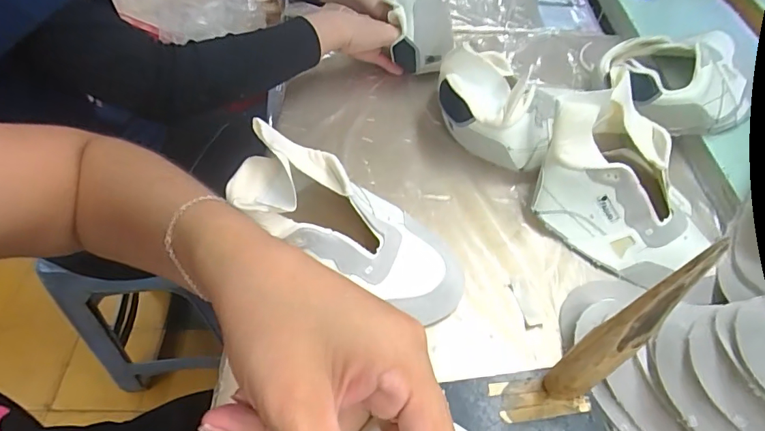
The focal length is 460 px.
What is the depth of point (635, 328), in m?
0.299
